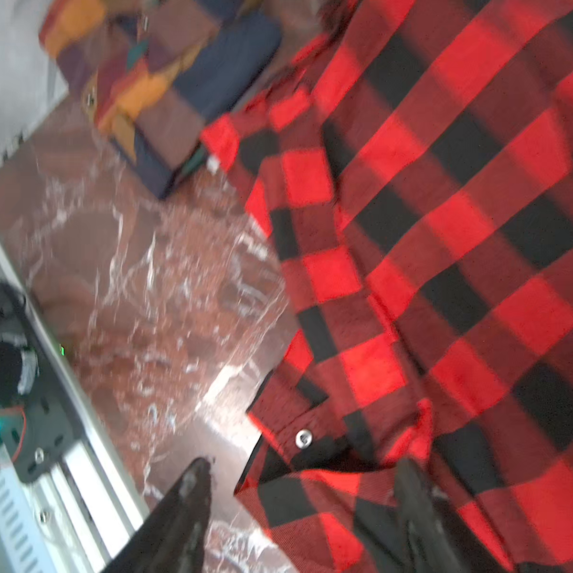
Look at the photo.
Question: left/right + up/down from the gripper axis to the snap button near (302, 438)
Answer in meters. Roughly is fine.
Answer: right: 0.01; down: 0.12

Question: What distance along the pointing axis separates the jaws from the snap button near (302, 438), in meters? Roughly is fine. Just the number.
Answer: 0.11

